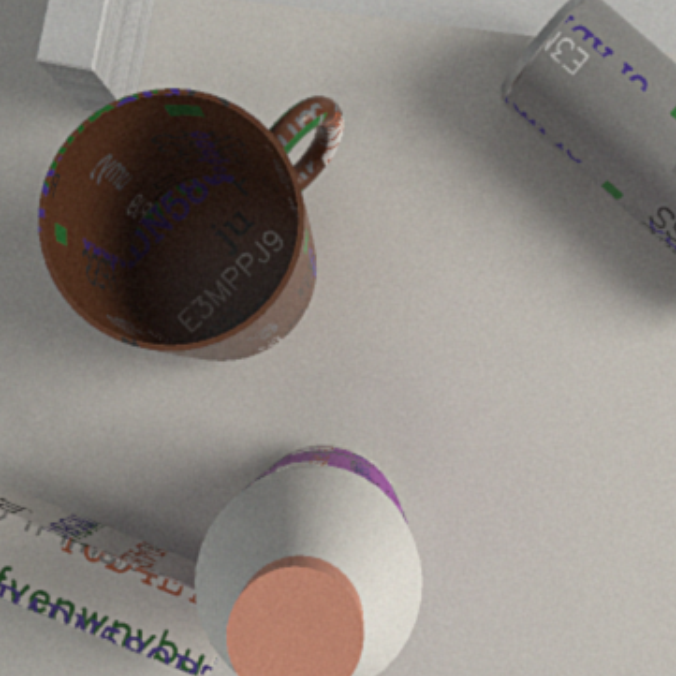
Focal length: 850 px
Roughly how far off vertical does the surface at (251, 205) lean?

About 90°

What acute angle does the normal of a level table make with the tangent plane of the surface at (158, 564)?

About 1°

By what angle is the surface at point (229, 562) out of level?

About 61°

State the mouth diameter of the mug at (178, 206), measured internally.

About 3.0 in

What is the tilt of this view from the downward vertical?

About 4°

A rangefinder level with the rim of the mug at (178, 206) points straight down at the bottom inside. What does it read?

About 3.7 in

